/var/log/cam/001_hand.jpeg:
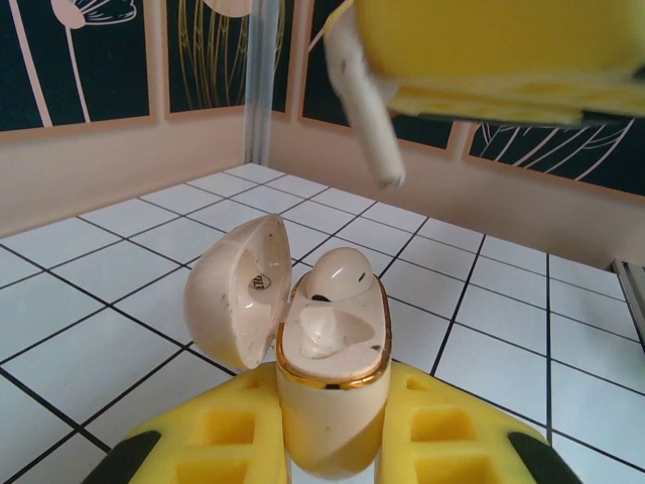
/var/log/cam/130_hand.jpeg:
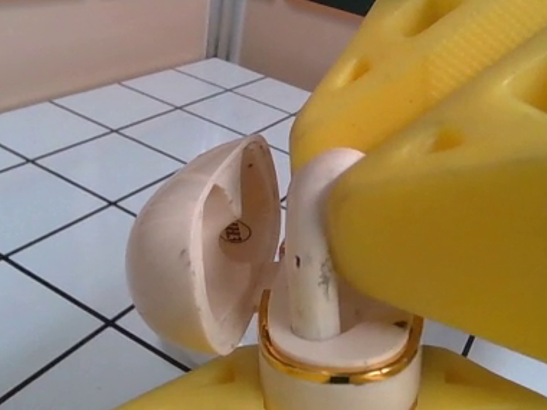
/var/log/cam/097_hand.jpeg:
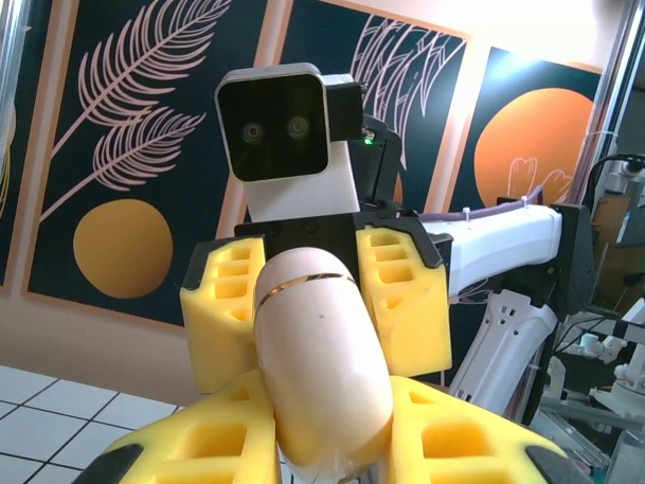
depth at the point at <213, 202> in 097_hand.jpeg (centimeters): 74
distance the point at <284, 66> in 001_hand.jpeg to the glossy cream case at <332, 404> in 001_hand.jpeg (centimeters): 86
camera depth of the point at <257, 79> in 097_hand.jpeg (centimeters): 16
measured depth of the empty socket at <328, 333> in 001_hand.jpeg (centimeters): 8
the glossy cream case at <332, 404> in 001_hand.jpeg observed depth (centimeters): 7
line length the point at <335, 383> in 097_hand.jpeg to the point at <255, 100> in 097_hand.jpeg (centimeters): 13
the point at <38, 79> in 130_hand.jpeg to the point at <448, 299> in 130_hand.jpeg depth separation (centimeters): 61
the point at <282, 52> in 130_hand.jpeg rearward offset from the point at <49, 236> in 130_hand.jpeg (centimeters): 44
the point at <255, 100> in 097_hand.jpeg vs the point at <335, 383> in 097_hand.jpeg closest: point at <335, 383> in 097_hand.jpeg
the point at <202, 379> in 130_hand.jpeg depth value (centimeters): 8
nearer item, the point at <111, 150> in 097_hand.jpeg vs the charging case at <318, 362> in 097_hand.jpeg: charging case at <318, 362> in 097_hand.jpeg
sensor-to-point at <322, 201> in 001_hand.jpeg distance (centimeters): 71
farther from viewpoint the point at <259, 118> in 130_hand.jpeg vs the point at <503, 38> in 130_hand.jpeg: point at <259, 118> in 130_hand.jpeg
